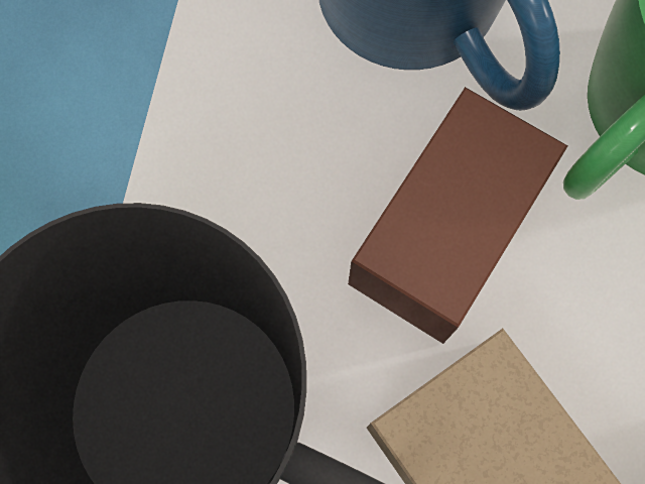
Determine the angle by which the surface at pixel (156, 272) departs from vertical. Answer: approx. 3 degrees
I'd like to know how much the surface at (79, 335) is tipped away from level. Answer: approx. 86 degrees
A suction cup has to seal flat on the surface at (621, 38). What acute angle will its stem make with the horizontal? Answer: approx. 3 degrees
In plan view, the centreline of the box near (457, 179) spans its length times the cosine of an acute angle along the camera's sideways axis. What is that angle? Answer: approx. 57 degrees
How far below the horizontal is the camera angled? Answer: approx. 75 degrees
